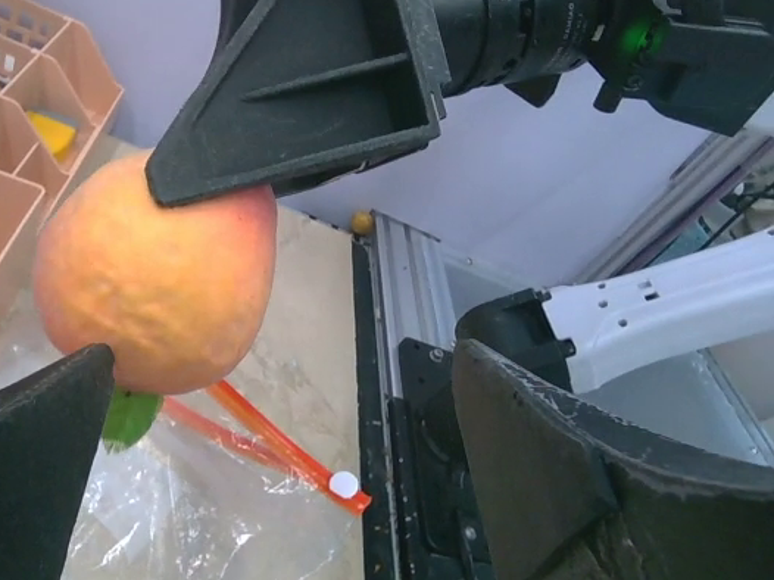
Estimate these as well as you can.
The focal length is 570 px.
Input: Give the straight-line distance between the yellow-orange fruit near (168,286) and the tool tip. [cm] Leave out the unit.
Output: 3.3
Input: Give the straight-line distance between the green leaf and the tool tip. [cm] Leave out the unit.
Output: 4.9
